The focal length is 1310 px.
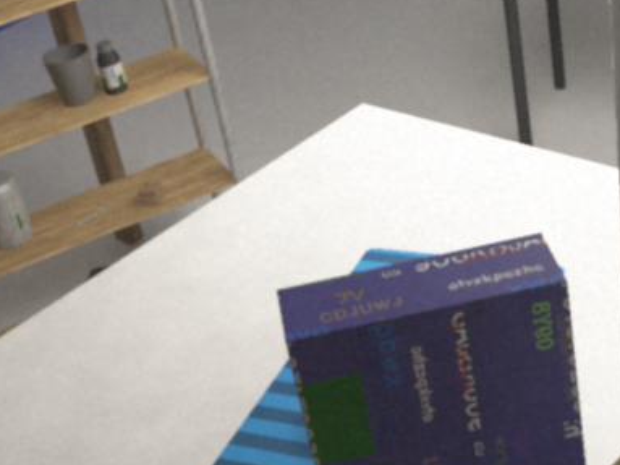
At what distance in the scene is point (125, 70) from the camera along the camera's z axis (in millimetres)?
2542

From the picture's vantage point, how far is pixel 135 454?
1.228 metres

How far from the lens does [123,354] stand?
1371 millimetres

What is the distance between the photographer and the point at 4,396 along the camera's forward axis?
4.415 ft

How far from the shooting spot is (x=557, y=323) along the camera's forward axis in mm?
845

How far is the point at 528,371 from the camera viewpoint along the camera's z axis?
0.862 metres
